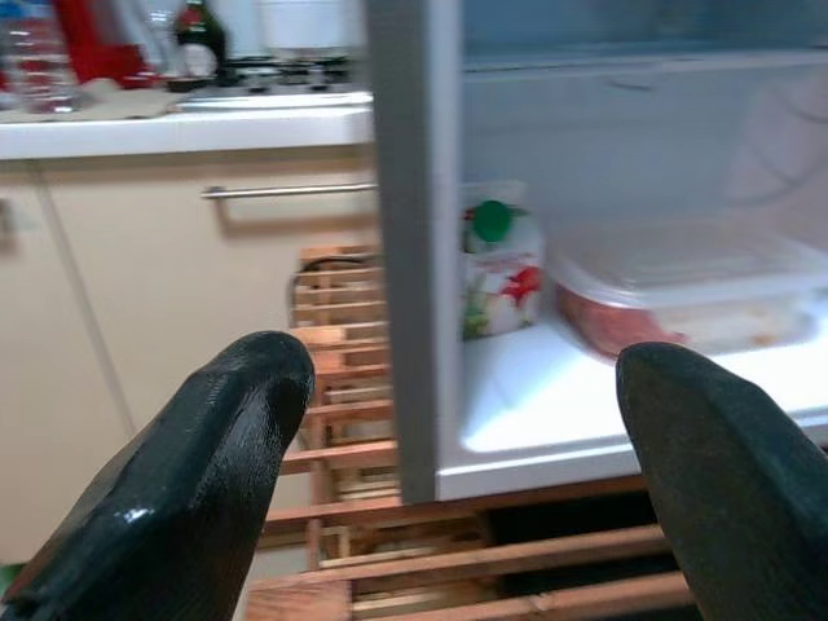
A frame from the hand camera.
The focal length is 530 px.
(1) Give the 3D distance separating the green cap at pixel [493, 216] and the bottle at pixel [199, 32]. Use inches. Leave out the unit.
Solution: 32.3
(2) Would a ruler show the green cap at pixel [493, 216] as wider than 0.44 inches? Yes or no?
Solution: Yes
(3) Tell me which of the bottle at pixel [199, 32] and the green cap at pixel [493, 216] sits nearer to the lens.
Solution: green cap
